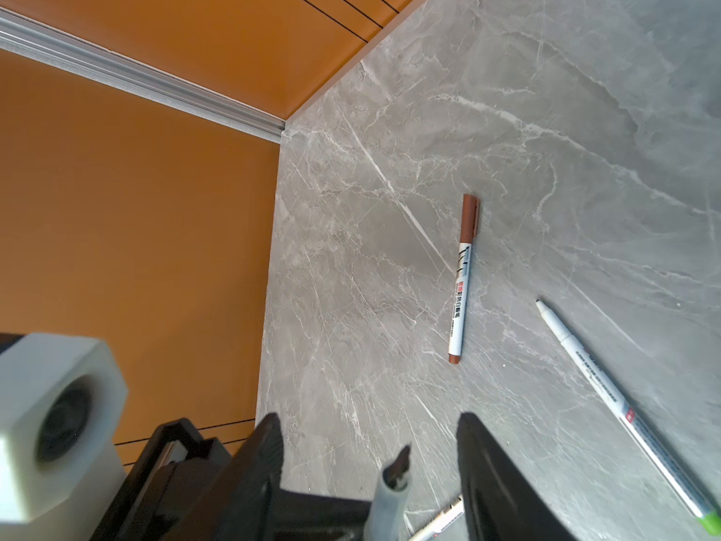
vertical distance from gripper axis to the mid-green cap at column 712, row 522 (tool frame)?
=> 92 mm down.
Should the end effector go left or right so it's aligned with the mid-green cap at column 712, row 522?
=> Pretty sure it's right.
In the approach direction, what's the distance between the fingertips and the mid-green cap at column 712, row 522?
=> Roughly 22 mm.
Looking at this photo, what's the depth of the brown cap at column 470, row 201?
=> About 286 mm.
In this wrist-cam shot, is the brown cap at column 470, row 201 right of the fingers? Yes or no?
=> Yes
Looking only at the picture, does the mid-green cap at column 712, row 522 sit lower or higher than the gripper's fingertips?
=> In the picture, the mid-green cap at column 712, row 522 appears lower than the gripper's fingertips.
